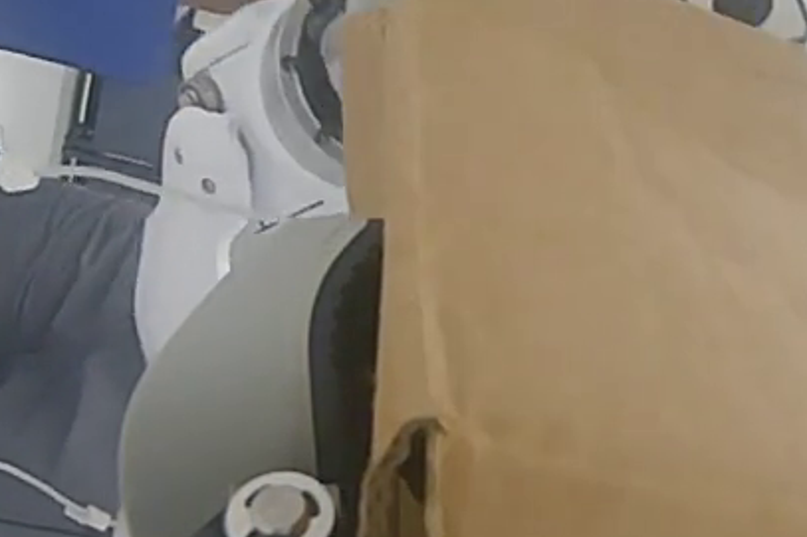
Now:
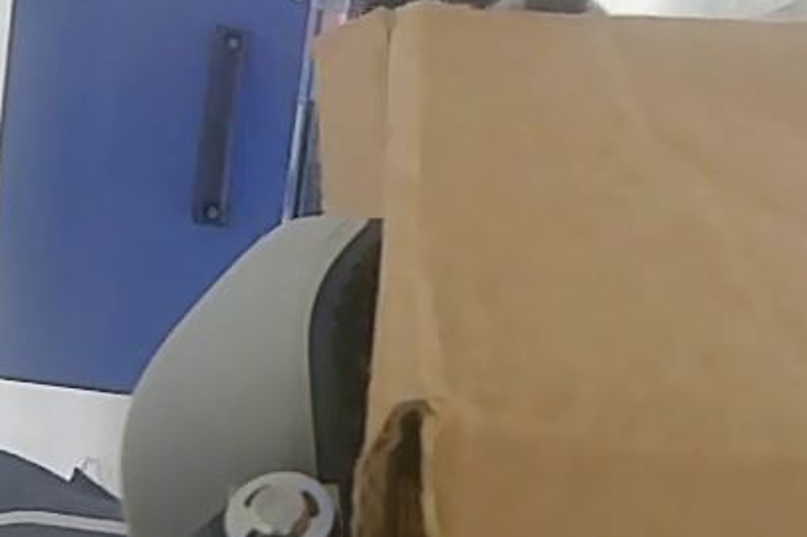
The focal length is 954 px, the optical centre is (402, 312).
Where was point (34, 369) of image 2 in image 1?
out of view
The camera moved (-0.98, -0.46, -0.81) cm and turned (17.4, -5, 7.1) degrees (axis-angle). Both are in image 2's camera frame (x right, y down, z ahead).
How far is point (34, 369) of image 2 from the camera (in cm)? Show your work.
Match in image 1: out of view, so can't triangulate
Depth by eye ~ 65.4 cm
